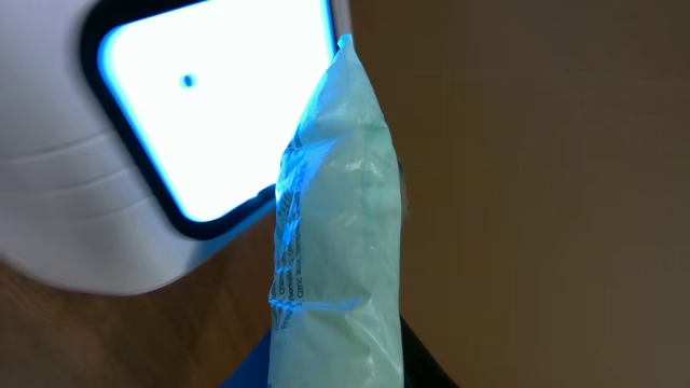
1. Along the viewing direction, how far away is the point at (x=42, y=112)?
Estimated at 7.7 centimetres.
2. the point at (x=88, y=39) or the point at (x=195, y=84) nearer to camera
The point at (x=88, y=39) is nearer.
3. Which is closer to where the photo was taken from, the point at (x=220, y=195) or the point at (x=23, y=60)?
The point at (x=23, y=60) is nearer.
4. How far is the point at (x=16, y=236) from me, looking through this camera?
It's about 10.2 centimetres away.
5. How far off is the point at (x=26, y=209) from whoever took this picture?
Its depth is about 8.9 centimetres.
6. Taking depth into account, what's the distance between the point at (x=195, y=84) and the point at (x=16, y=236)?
7.0 centimetres or so.
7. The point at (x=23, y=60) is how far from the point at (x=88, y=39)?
Straight line: 1.3 centimetres.
